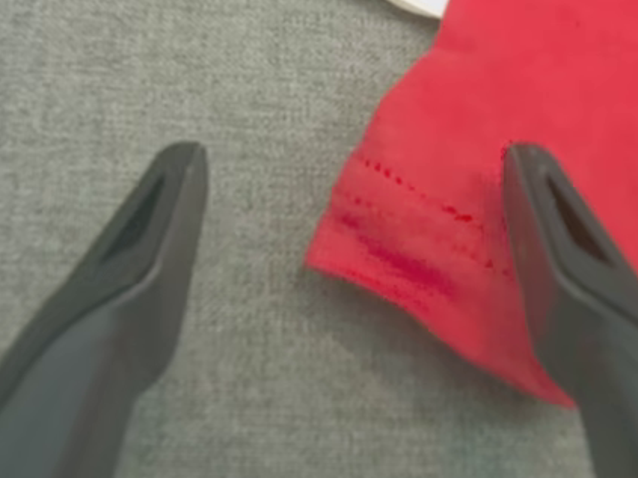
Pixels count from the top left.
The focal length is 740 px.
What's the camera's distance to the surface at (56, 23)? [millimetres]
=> 123
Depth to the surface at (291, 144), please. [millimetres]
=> 123
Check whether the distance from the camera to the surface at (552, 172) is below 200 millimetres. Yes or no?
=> Yes
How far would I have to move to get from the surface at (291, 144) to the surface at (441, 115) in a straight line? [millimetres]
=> 26
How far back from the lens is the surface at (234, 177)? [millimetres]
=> 120
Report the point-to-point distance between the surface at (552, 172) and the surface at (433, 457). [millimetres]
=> 47
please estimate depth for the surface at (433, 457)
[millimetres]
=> 114
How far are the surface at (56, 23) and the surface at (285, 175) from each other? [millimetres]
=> 48
